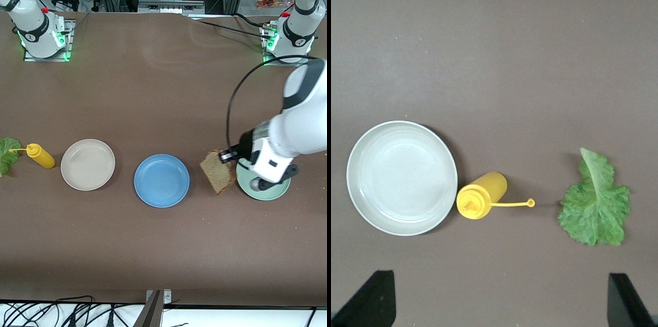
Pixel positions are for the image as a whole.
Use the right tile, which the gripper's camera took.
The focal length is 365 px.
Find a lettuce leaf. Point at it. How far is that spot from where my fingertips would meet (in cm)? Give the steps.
Where the fingertips would meet: pixel (505, 281), depth ≈ 16.4 cm
Lettuce leaf: pixel (595, 203), depth ≈ 59.0 cm
Ahead = object depth − fingertip depth = 59.0 − 16.4 = 42.6 cm
Right of the fingertips ≈ 11.9 cm
Down from the fingertips ≈ 2.8 cm
Distance = √(ahead² + right² + down²) = √(42.6² + 11.9² + 2.8²) = 44.3 cm
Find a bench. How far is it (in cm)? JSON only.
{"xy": [602, 35], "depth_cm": 58.7}
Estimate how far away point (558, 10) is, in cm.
59.0
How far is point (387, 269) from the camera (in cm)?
65.9
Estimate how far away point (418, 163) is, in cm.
63.2
